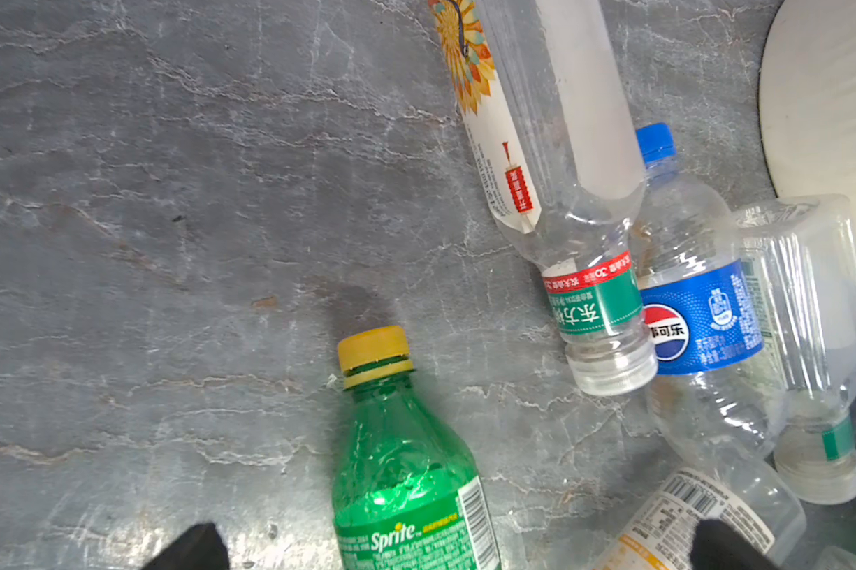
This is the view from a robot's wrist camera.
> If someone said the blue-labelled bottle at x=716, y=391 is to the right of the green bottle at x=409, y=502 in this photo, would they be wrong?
no
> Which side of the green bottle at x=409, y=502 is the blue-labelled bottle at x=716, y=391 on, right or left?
right
